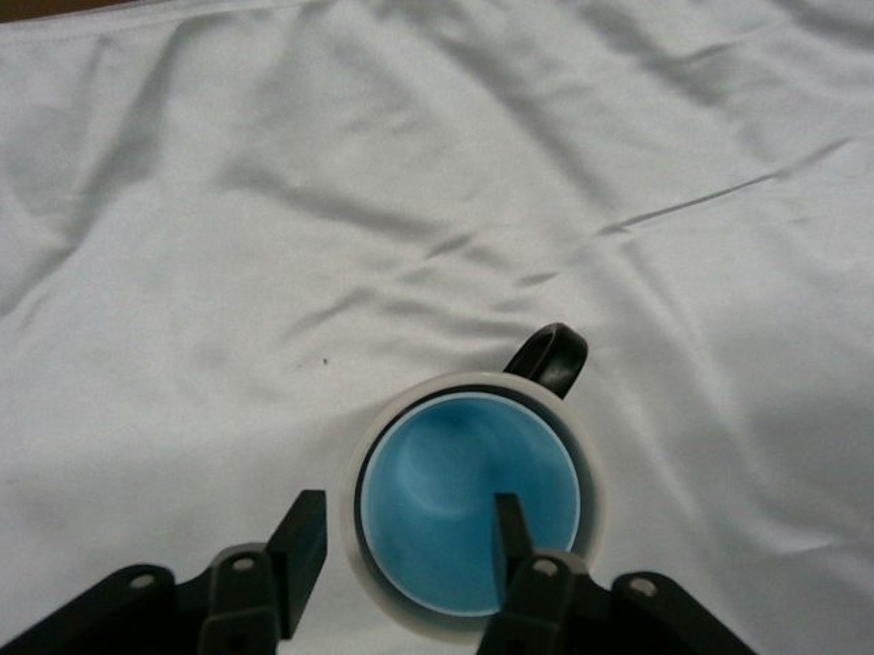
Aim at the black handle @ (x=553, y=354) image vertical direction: up
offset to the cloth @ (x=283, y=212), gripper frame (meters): left: 0.070, then up: 0.114, then forward: 0.114
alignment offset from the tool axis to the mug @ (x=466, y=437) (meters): right: 0.022, then up: 0.008
